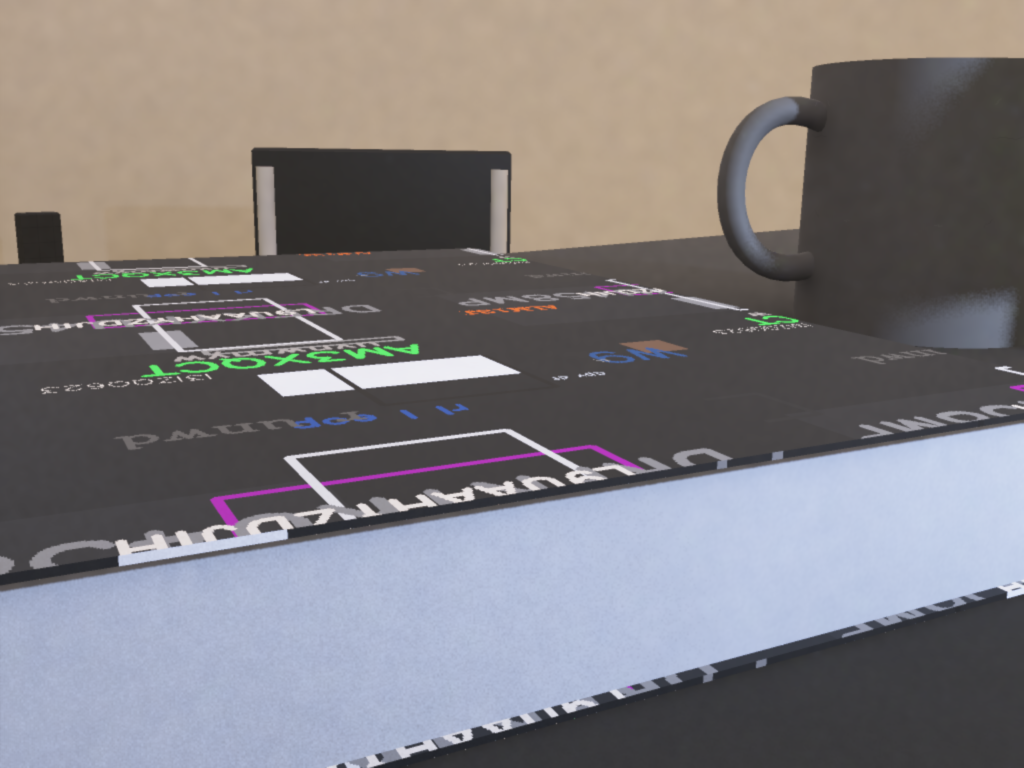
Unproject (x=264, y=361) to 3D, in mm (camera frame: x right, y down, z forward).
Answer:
(-42, -4, 173)

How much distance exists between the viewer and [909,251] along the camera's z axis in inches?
13.66

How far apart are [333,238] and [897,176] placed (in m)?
1.42

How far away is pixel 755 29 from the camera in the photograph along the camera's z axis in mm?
3025

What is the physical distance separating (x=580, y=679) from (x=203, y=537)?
1.96 inches

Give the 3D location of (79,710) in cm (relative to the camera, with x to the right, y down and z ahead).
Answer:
(-4.0, 3.0, 9.5)

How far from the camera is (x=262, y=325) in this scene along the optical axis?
8.11 inches

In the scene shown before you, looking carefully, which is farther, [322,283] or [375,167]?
[375,167]

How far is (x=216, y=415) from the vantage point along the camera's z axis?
139 millimetres

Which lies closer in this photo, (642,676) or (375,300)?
(642,676)

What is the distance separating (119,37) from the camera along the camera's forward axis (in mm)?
2790

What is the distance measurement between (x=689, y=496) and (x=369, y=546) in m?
0.04

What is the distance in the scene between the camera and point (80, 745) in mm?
96

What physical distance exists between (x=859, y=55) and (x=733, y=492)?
3286 mm

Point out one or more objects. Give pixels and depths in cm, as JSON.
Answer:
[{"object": "mug", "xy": [899, 200], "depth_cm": 34.5}]

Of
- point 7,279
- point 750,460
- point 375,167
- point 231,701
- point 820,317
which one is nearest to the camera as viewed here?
point 231,701

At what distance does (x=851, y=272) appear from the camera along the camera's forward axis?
0.36 m

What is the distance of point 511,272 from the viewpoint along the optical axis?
297 mm
